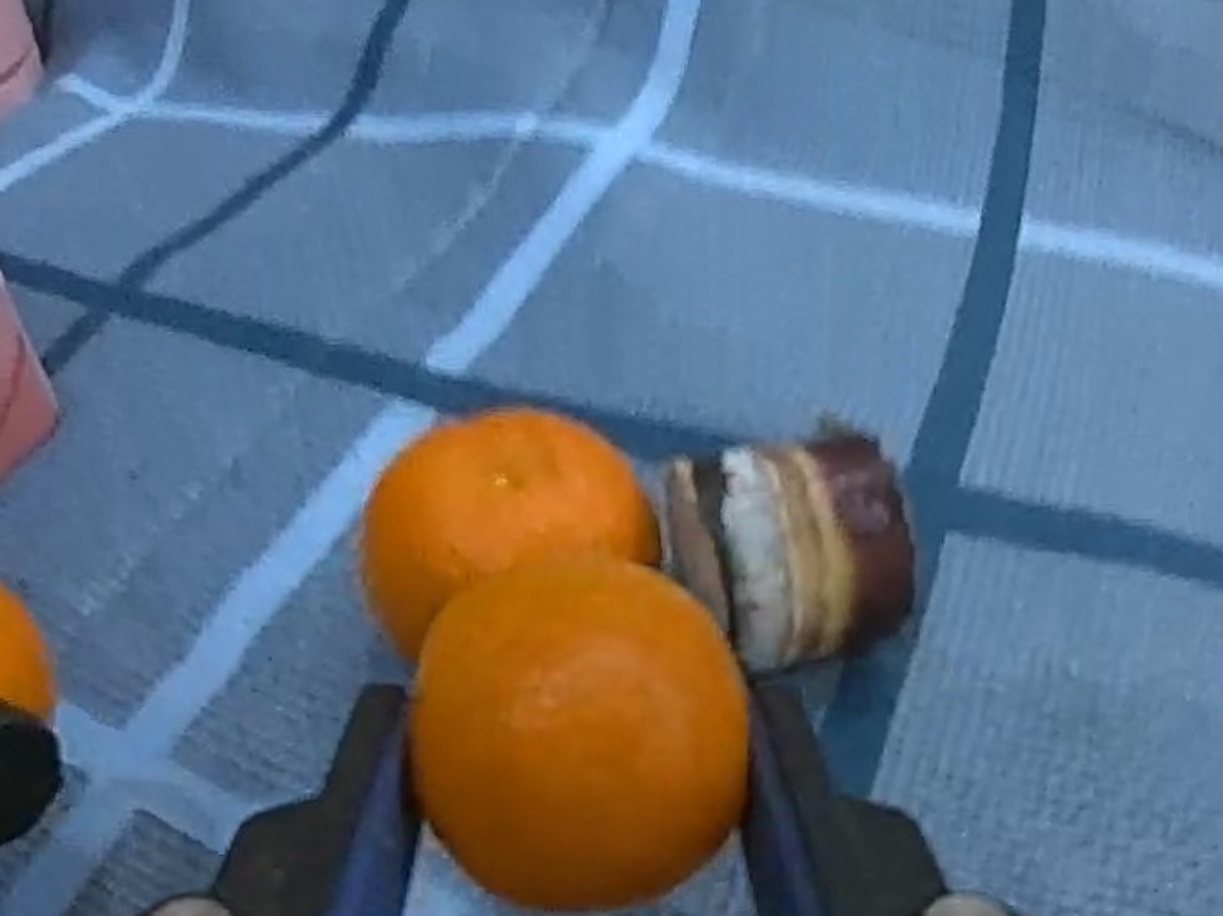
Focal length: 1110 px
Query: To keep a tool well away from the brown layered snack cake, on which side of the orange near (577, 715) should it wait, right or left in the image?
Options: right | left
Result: left
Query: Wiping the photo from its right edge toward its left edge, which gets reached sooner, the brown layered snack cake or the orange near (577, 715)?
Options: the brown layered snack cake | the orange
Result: the brown layered snack cake
